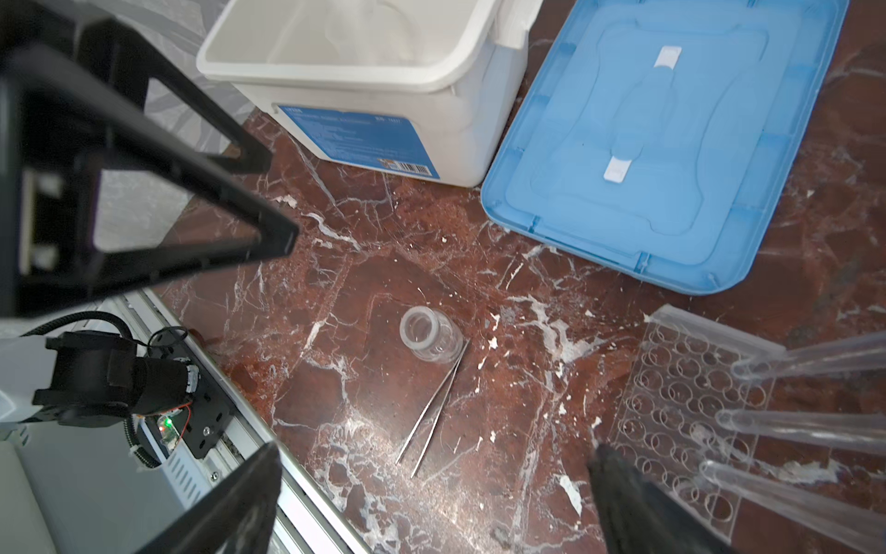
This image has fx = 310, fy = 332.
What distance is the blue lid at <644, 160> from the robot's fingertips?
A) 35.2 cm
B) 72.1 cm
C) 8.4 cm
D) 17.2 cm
A
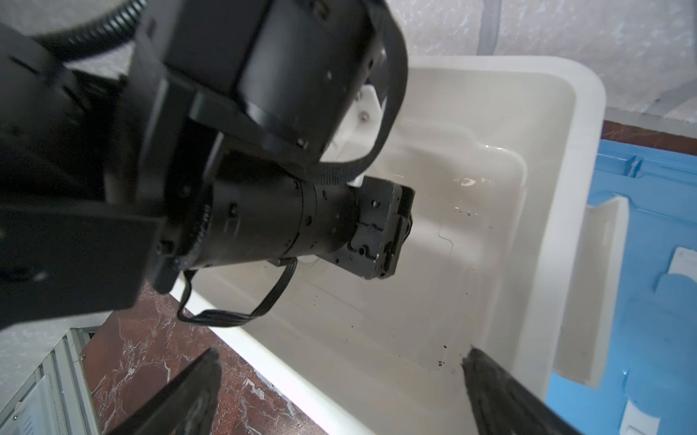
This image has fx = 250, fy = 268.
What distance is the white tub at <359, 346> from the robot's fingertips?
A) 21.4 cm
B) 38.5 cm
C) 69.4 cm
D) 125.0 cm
A
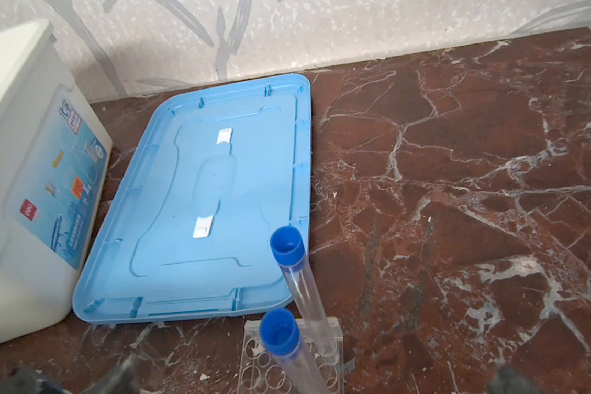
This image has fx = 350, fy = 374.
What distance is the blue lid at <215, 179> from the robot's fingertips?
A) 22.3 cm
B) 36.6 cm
B
